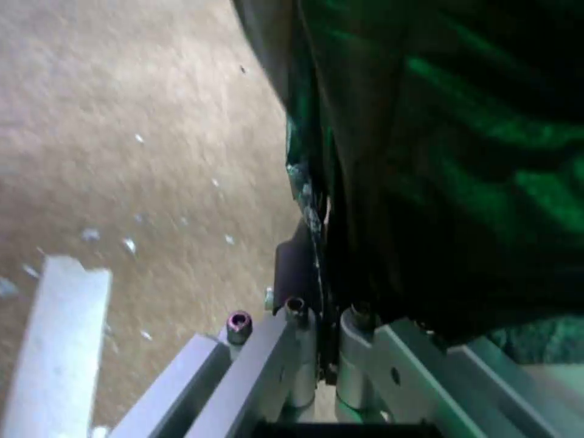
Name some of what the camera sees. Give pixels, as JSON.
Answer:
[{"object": "floor", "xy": [122, 151]}]

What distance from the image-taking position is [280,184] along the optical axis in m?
0.39

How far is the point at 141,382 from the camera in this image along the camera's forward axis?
256 millimetres

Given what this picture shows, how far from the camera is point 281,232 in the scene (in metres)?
0.36

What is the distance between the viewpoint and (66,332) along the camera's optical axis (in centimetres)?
25.6

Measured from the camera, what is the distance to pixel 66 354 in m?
0.25

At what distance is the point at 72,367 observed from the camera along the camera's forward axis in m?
0.25

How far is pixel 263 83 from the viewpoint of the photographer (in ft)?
1.55

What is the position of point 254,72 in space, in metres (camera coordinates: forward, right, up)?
(0.484, -0.062, 0.180)

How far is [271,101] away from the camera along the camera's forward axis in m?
0.45
